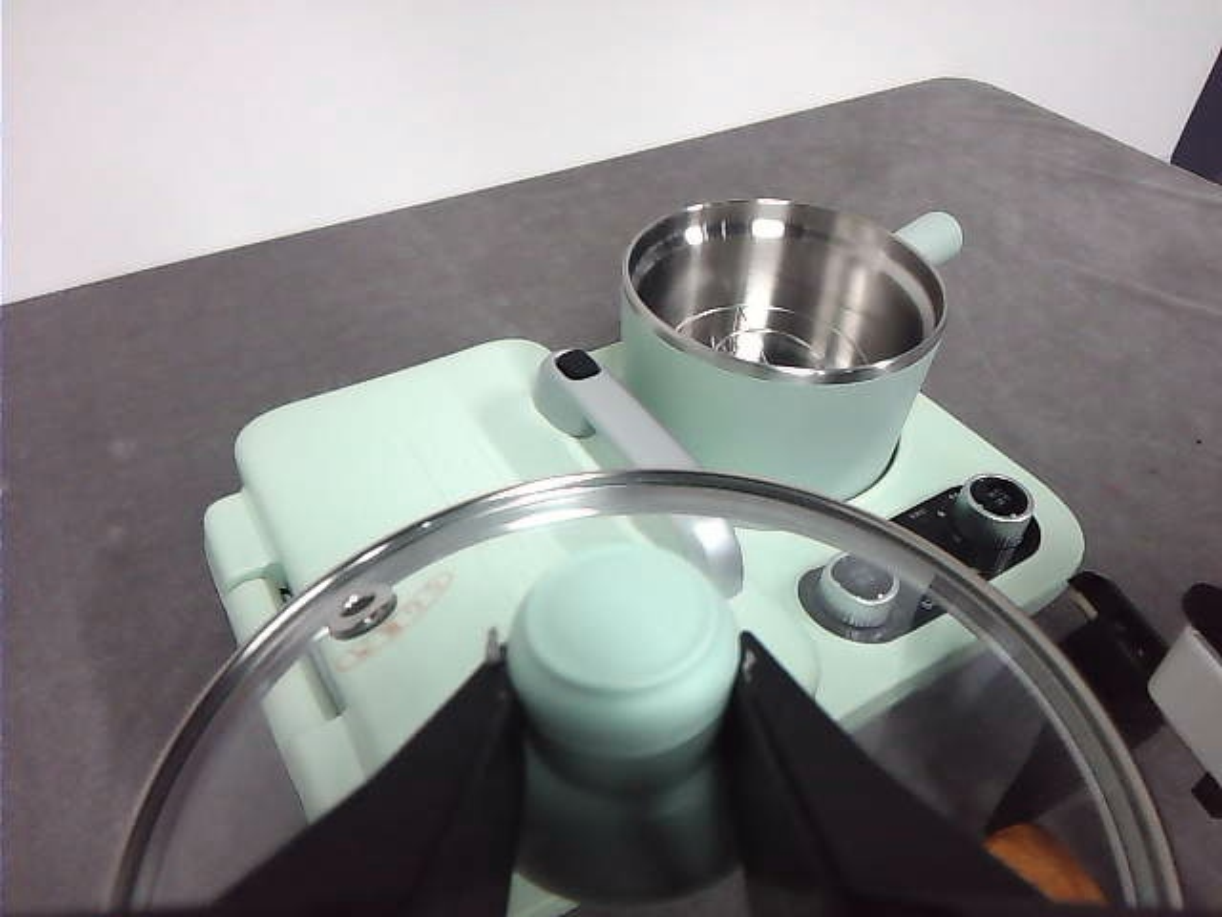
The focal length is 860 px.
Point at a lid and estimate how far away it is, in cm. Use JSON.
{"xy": [634, 673], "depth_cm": 10.4}
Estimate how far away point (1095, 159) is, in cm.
86.8
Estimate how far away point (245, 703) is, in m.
0.157
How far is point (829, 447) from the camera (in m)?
0.398
